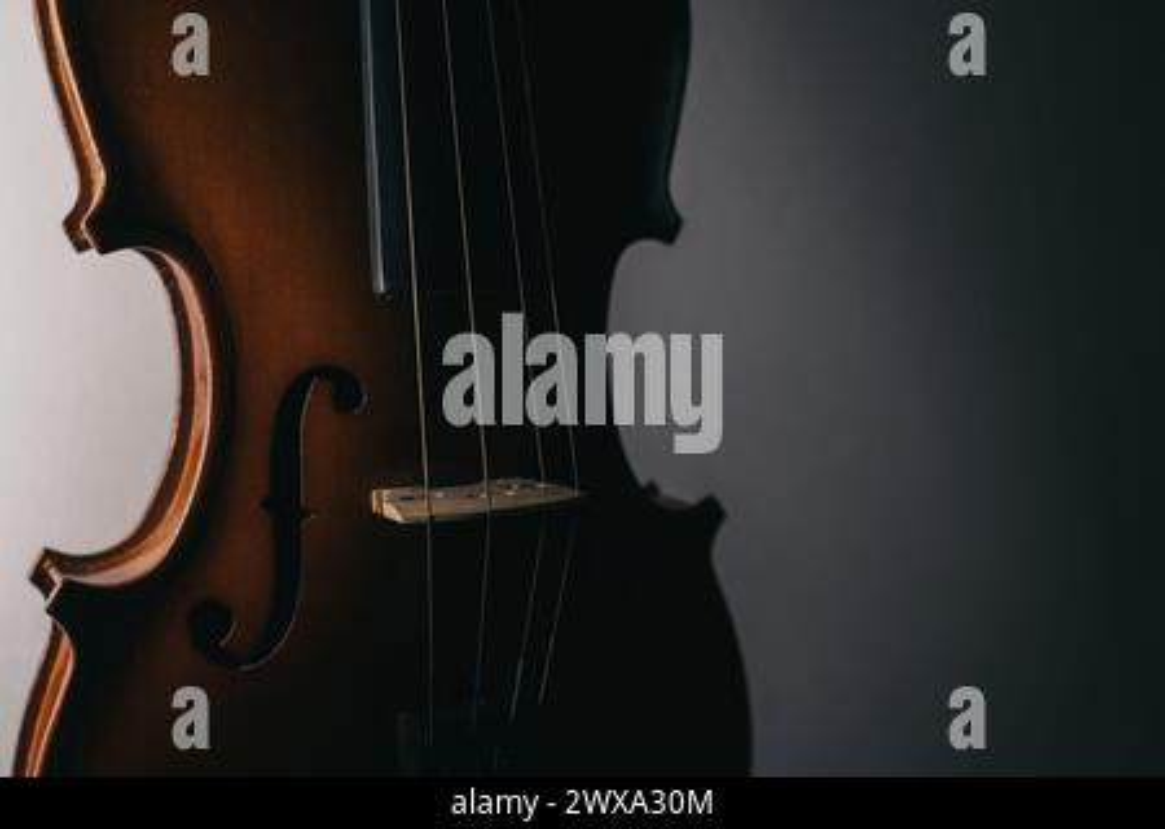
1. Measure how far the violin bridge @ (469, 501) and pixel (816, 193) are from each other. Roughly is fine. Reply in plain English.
The violin bridge @ (469, 501) and pixel (816, 193) are 18 cm apart.
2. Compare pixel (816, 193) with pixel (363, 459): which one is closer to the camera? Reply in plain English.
Comparing pixel (816, 193) and pixel (363, 459), the smaller distance from the camera belongs to pixel (363, 459).
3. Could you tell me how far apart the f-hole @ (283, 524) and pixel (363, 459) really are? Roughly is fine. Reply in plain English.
The f-hole @ (283, 524) and pixel (363, 459) sit about 2 cm from each other.
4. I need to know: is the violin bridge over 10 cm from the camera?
yep
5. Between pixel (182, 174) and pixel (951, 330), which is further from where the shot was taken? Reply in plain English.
Of the two, pixel (951, 330) and pixel (182, 174), the farther is pixel (951, 330).
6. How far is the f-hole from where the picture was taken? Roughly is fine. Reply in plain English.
From the viewpoint of this photo, the f-hole is 32 cm away.
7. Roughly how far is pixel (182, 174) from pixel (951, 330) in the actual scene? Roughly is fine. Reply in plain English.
Pixel (951, 330) lies at a distance from pixel (182, 174) of about 24 cm.
